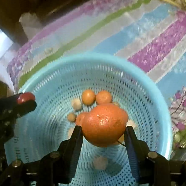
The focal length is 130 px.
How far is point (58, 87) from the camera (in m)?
0.337
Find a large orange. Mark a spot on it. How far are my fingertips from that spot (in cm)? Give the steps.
Where the fingertips would meet: pixel (102, 134), depth ~ 12.9 cm
Large orange: pixel (104, 125), depth ~ 10.6 cm
Ahead = object depth - fingertip depth = 10.6 - 12.9 = -2.3 cm
Right of the fingertips ~ 0.1 cm
Down from the fingertips ~ -1.5 cm
Straight-line distance = sqrt(ahead**2 + right**2 + down**2) = sqrt((-2.3)**2 + 0.1**2 + (-1.5)**2) = 2.7 cm
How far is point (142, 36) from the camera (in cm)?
40.3
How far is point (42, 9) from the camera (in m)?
0.874
